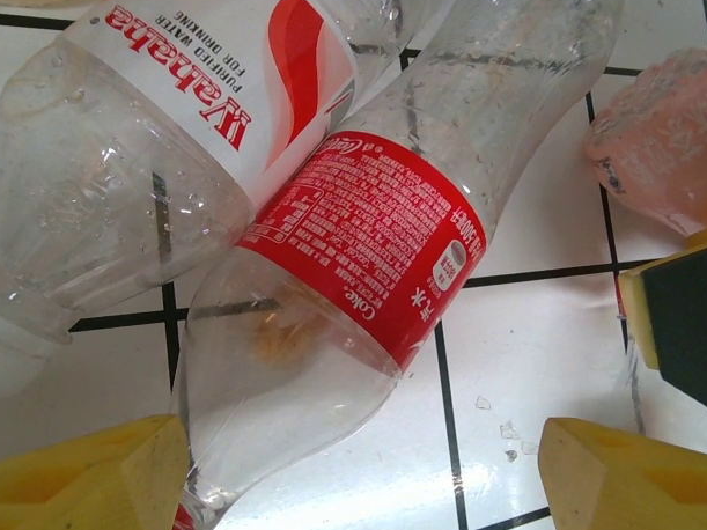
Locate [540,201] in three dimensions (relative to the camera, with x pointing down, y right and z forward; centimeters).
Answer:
(-2.9, 8.6, 20.9)

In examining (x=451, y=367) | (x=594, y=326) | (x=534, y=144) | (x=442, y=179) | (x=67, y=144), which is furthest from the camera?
(x=594, y=326)

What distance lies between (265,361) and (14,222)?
0.207ft

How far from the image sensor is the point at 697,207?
18.2cm

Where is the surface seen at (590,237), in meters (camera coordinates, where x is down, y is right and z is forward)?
(-0.013, 0.113, 0.216)

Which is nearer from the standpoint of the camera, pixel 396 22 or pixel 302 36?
pixel 302 36

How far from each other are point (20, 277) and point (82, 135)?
3.5 centimetres

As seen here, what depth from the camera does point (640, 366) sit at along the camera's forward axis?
21.6cm

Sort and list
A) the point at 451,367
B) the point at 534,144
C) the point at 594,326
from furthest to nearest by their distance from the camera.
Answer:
1. the point at 594,326
2. the point at 451,367
3. the point at 534,144

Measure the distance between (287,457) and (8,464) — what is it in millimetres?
63

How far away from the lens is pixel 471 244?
12.8 centimetres

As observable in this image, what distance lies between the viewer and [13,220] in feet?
0.328

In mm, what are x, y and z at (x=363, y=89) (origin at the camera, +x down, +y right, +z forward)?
(-71, 4, 185)

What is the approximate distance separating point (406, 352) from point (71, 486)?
0.257 ft

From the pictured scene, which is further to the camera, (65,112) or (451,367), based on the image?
(451,367)

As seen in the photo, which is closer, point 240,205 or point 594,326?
point 240,205

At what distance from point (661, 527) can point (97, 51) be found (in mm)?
131

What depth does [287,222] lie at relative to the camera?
0.382 ft

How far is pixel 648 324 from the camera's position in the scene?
0.468 ft

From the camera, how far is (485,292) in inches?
7.63

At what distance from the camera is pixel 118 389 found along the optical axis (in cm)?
14.6

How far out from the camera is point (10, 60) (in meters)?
0.147
